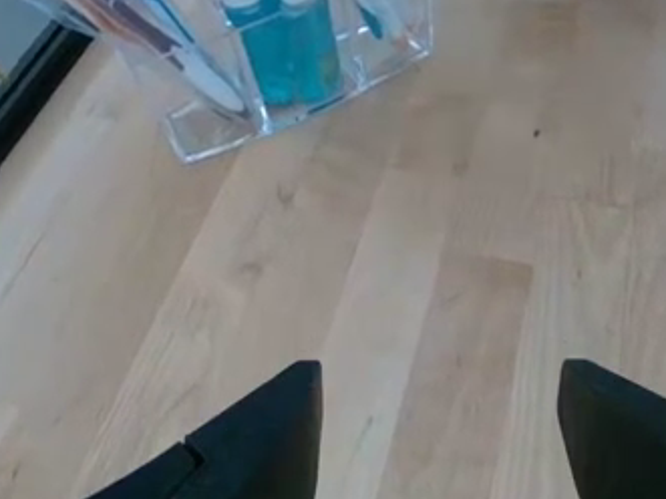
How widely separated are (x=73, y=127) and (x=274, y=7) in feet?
0.569

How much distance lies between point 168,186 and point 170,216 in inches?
0.95

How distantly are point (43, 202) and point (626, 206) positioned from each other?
1.136 feet

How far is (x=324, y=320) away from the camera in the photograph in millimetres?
336

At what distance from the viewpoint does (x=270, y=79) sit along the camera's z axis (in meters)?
0.394

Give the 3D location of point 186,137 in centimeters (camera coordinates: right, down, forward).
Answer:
(-9.3, -7.1, 42.6)

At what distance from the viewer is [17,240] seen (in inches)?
15.84

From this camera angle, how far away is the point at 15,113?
454 millimetres

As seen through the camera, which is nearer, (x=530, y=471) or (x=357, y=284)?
(x=530, y=471)

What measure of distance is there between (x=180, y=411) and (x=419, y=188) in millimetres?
177

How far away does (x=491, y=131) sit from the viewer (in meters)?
0.388

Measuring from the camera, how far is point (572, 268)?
326 millimetres

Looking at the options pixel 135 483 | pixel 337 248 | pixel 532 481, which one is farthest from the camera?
pixel 337 248

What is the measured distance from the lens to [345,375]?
0.317 meters

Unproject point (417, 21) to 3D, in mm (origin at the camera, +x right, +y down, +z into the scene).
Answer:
(57, -151, 433)

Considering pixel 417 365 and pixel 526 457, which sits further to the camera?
pixel 417 365

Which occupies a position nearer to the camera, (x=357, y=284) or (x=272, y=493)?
(x=272, y=493)

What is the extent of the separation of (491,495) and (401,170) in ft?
0.624

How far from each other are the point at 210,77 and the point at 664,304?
0.273 m

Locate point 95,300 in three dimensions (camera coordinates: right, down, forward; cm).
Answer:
(-13.0, 2.9, 36.8)

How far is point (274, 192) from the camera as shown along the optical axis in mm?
390

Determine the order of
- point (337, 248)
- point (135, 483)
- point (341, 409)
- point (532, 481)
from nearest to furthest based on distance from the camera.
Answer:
point (135, 483)
point (532, 481)
point (341, 409)
point (337, 248)

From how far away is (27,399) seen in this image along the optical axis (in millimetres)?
340
